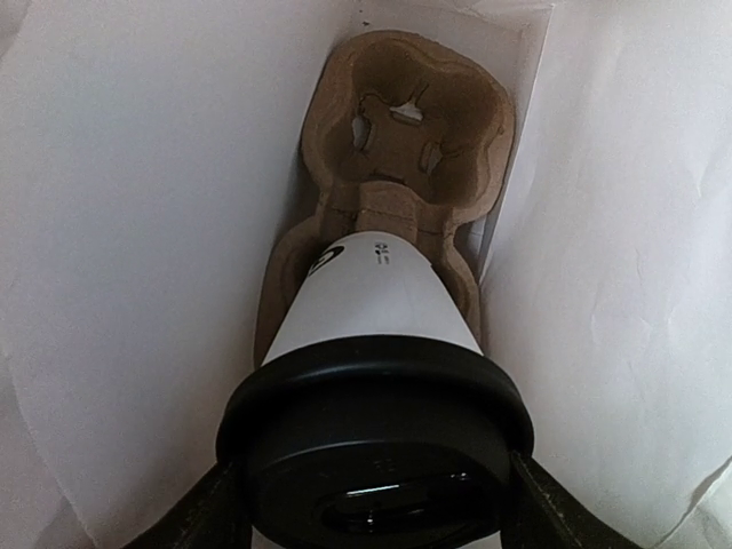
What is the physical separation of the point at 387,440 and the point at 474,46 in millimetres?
239

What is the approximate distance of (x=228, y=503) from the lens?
0.075 meters

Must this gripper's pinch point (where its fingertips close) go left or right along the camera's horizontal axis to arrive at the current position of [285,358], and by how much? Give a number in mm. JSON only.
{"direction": "left", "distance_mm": 21}

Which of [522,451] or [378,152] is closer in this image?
[522,451]

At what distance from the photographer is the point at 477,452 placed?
0.073 meters

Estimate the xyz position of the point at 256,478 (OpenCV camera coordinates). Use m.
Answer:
(-0.025, 0.044, 0.073)

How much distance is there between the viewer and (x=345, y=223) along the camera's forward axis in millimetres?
198

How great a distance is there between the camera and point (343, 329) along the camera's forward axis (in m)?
0.100

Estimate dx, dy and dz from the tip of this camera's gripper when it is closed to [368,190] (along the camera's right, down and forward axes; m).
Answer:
(-0.003, -0.097, 0.106)

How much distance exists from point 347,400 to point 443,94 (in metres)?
0.182

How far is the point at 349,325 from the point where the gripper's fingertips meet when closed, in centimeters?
4.2

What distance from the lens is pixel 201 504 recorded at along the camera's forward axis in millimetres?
66

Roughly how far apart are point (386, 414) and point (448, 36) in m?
0.231

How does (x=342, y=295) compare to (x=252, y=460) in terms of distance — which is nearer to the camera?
(x=252, y=460)

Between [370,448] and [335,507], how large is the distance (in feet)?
0.078

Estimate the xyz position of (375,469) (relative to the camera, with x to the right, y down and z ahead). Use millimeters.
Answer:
(1, 41, 73)

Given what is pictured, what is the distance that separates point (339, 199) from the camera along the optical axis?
195mm

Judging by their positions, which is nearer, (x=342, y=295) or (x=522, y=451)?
(x=522, y=451)

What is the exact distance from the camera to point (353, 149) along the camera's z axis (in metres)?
0.215

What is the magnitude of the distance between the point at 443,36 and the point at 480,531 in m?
0.253

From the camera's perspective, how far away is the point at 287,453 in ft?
0.234

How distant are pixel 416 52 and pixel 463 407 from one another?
18.0 cm

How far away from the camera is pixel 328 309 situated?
11.4 cm

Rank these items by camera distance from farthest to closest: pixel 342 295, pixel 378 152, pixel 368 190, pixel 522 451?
pixel 378 152
pixel 368 190
pixel 342 295
pixel 522 451

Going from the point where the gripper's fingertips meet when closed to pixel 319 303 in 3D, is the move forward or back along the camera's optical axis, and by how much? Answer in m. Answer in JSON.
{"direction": "forward", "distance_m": 0.028}

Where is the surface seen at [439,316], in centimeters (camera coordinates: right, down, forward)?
(2.0, 1.3, 11.5)

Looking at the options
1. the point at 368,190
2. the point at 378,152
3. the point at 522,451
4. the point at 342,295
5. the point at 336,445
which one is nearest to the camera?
the point at 336,445
